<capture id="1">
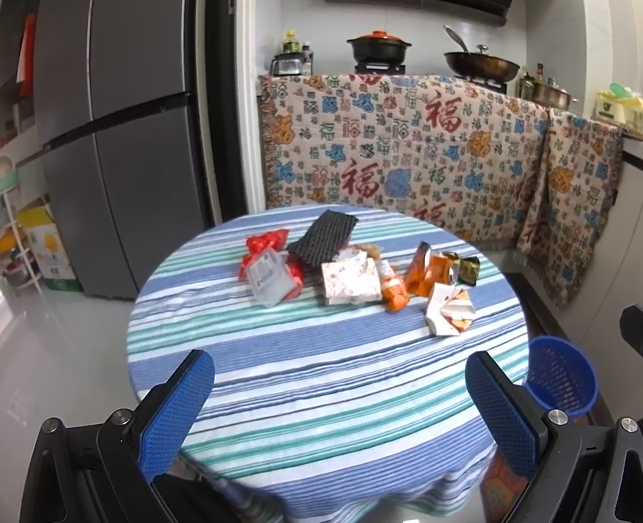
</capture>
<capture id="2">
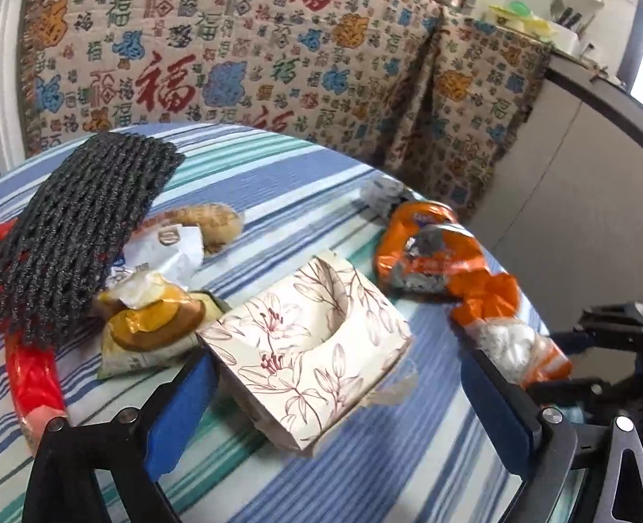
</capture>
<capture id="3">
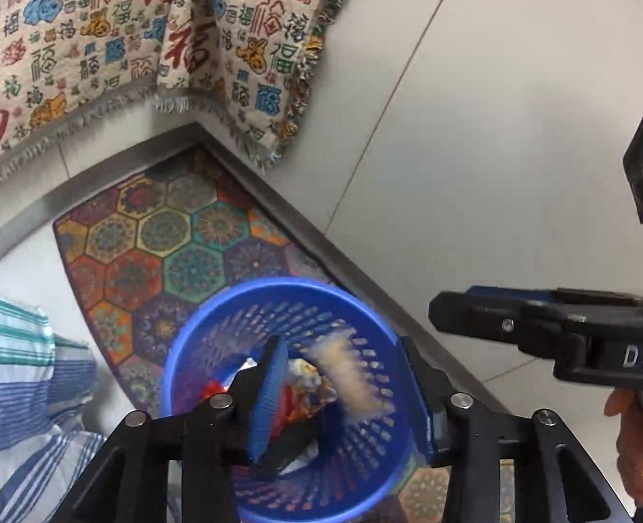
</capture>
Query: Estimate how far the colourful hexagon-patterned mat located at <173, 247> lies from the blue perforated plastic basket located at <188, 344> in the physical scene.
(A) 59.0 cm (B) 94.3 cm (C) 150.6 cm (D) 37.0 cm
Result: D
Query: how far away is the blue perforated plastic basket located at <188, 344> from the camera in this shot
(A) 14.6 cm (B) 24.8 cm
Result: B
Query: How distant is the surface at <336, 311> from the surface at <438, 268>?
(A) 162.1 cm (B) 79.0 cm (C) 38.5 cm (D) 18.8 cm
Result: D
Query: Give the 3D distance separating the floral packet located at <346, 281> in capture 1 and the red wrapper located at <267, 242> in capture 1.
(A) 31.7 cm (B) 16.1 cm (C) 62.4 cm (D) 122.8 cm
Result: B
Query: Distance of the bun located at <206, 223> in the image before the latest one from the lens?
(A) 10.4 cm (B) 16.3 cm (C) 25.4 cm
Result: B
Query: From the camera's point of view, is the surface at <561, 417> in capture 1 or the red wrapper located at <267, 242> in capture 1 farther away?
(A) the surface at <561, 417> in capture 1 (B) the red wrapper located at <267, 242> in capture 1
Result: B
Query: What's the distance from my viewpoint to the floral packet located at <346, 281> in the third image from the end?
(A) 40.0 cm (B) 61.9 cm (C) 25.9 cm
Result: A
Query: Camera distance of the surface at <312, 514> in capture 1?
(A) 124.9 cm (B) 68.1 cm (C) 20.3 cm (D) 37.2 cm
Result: C
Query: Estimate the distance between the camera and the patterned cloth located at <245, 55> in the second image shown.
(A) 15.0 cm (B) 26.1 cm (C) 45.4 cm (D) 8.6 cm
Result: C
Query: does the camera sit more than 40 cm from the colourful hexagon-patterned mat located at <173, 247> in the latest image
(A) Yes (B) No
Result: A
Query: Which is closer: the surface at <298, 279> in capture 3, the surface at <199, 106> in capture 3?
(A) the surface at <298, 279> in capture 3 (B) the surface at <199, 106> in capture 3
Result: A
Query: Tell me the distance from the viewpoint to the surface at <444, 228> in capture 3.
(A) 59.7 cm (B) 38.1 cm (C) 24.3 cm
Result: B
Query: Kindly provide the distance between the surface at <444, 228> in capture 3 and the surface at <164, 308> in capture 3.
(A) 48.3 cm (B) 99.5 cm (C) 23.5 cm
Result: A
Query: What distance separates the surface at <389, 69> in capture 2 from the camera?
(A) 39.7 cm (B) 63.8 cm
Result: B
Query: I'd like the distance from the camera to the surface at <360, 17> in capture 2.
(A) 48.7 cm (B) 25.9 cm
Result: A
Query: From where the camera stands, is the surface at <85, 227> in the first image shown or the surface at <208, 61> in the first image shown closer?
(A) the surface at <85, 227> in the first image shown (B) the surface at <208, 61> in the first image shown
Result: B
